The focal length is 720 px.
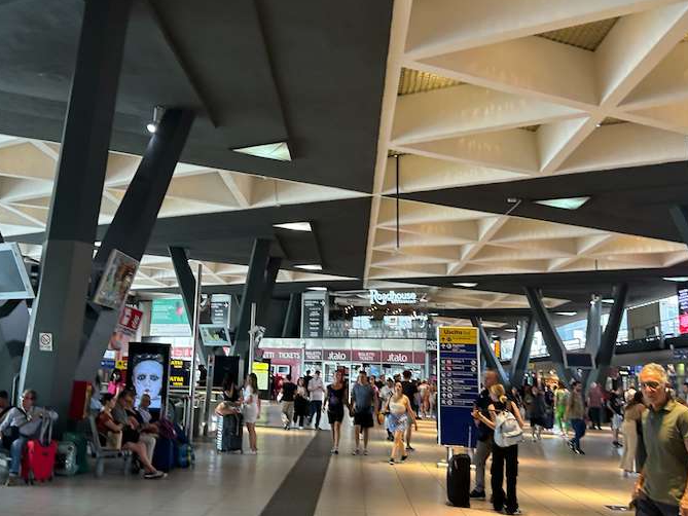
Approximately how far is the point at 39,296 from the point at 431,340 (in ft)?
122

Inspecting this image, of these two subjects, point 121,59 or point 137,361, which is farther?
point 137,361

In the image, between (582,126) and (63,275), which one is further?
(582,126)

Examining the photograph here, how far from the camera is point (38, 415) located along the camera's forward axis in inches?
351

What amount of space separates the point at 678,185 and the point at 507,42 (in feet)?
24.1

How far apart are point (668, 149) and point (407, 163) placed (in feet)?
18.9

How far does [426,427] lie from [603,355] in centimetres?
1091

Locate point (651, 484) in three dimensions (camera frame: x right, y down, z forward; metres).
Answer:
(2.01, 1.48, 4.94)

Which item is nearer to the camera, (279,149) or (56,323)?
(56,323)

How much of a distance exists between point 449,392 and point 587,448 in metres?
7.44

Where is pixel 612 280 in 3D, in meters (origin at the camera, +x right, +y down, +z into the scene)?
(11.48, 0.92, 31.86)

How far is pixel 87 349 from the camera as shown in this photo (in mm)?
10245

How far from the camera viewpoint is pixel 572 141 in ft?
44.6

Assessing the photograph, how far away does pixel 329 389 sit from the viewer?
15.8m

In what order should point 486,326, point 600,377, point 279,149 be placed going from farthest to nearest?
point 486,326 → point 600,377 → point 279,149

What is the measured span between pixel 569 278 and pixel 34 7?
1081 inches

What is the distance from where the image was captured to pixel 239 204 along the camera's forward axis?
19506 mm

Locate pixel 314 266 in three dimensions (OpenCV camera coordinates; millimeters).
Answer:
(-1282, 360, 30378)

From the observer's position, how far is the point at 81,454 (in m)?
9.88

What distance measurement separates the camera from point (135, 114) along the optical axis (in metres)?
12.5

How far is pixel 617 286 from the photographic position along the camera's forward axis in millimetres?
33112

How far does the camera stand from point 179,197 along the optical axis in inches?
754

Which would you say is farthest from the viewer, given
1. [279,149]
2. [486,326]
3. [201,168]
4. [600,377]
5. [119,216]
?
[486,326]
